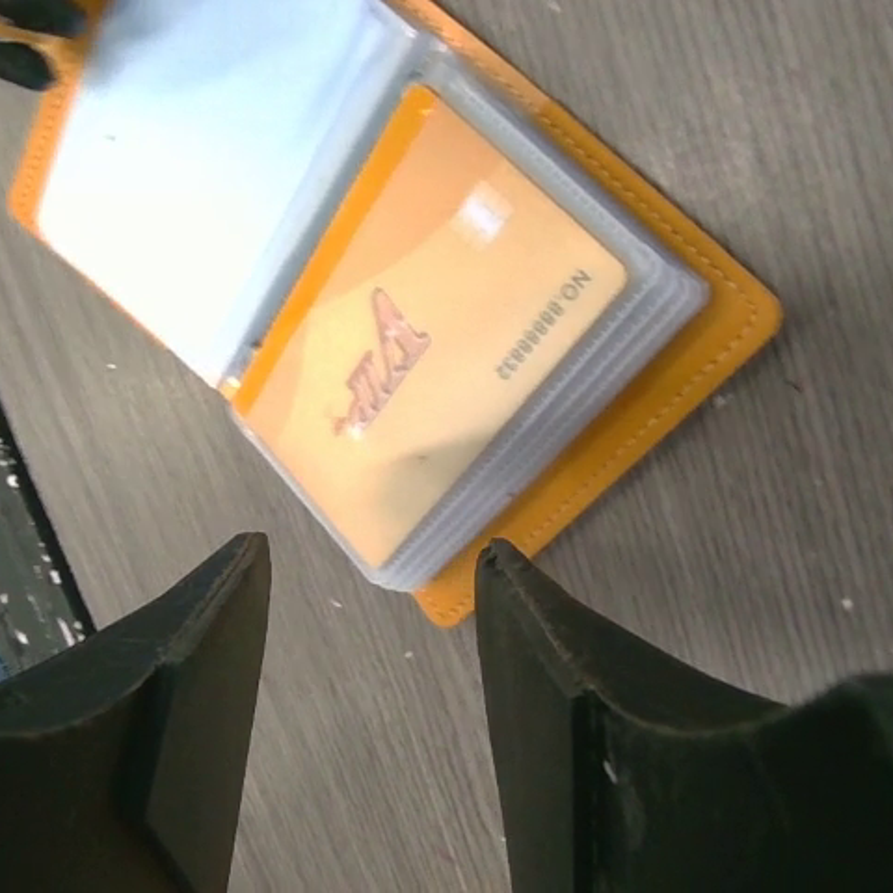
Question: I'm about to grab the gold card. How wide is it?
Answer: 0.052m wide.

